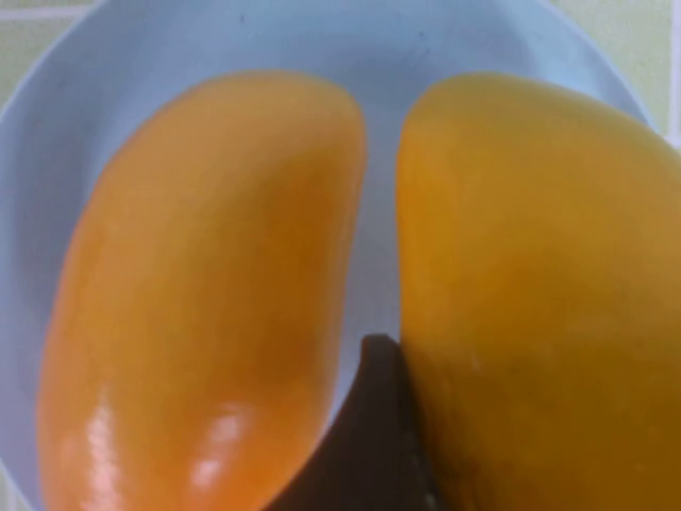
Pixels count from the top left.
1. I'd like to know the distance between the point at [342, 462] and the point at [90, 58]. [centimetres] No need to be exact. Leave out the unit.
15
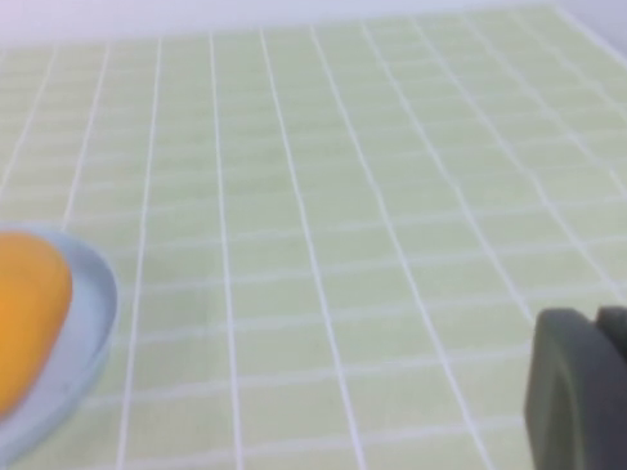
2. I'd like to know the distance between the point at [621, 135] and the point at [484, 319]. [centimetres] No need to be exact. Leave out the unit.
23
